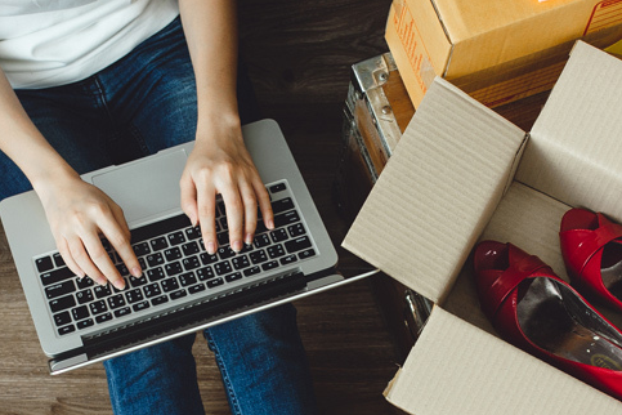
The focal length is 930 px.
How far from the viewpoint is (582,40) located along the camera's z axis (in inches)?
40.7

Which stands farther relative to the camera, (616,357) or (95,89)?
(95,89)

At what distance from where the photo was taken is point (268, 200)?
3.59 feet

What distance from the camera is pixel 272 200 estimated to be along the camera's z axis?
3.73 feet

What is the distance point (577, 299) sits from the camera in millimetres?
1006

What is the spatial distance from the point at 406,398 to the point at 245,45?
89 cm

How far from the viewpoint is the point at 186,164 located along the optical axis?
1.11m

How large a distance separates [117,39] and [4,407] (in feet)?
1.89

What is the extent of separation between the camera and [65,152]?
1.16 meters

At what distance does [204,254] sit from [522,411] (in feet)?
1.30

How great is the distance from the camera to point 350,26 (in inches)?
64.7

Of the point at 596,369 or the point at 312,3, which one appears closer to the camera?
the point at 596,369

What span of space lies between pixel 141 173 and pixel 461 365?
1.53 ft

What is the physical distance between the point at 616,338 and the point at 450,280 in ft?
0.65

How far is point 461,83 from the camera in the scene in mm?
1037

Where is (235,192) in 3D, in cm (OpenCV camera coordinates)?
(-9, -2, 107)

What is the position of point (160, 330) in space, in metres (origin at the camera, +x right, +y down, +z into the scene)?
(-0.17, 0.14, 1.05)

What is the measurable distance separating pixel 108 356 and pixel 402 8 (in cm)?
51

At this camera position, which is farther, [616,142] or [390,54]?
[390,54]

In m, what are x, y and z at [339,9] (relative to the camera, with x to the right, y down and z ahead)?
(0.05, -0.35, 1.65)

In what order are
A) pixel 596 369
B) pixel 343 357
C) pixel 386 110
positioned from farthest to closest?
pixel 343 357 > pixel 386 110 > pixel 596 369

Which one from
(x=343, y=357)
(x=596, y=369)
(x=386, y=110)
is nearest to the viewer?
(x=596, y=369)

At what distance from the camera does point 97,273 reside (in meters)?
1.03
